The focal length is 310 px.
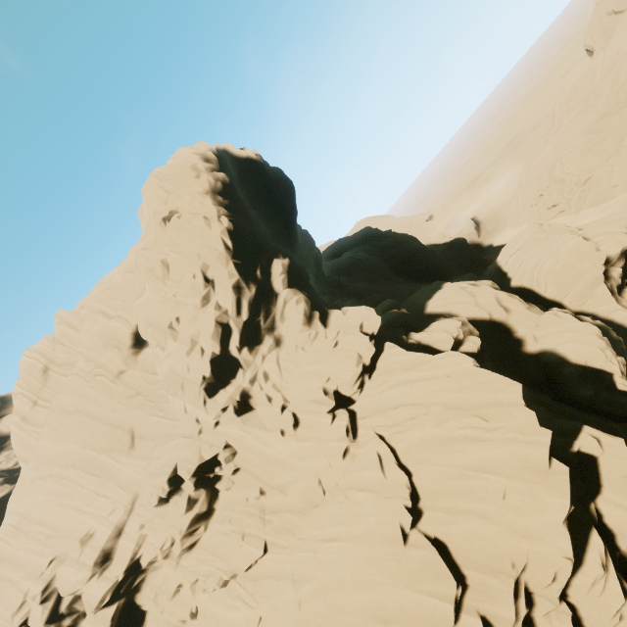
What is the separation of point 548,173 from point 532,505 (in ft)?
186

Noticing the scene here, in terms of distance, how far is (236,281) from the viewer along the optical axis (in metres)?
19.7

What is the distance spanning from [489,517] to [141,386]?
80.0ft

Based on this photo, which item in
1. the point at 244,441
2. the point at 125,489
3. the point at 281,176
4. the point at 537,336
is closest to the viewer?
the point at 244,441

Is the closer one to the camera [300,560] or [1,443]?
[300,560]

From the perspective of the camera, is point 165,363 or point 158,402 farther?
point 158,402

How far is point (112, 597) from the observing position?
20312 millimetres

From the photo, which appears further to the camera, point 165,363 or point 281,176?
point 281,176

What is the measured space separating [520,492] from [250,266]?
17.9 m

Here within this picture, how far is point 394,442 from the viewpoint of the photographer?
53.9 feet

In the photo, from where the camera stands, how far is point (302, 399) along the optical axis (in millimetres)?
19516

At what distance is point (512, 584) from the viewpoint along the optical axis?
11.5 metres

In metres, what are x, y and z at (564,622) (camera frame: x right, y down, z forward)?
(9.17, 11.28, 11.45)

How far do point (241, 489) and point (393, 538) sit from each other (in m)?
10.8

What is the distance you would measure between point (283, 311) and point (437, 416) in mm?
11236

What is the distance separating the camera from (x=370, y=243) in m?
50.8

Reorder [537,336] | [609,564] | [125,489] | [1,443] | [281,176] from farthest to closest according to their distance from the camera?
[1,443] > [281,176] > [537,336] > [125,489] > [609,564]

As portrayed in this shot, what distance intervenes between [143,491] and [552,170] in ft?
220

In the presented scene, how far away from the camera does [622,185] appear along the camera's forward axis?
45.6m

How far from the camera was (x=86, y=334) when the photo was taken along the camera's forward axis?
2627cm

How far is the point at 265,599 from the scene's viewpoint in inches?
676

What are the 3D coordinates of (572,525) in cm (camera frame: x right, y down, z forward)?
(1038, 850, 1256)

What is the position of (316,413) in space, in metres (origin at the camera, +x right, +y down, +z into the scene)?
(0.21, 6.01, 18.75)
